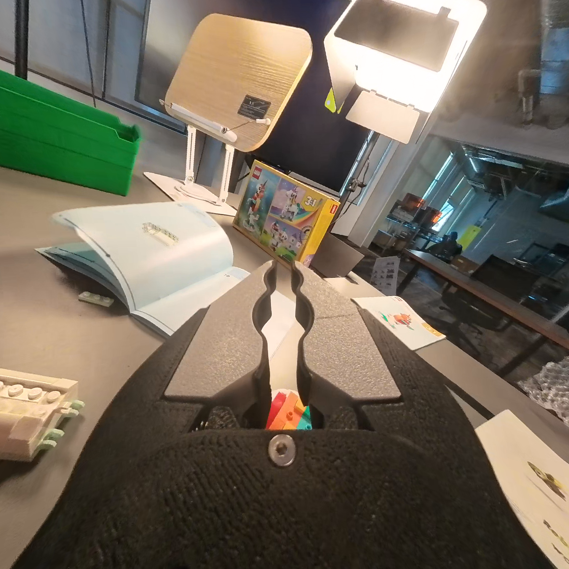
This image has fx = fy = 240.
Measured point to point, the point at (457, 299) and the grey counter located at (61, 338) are 2.90 metres apart.
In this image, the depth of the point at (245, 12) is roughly 1.16 metres.
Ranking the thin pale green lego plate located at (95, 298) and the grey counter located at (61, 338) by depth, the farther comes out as the thin pale green lego plate.
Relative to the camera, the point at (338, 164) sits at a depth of 2.08 metres.
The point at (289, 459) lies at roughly 0.05 metres from the camera.
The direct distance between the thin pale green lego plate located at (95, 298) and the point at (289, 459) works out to 0.23 metres.
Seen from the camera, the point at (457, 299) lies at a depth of 2.38 metres.
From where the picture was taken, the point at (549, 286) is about 4.36 metres away.
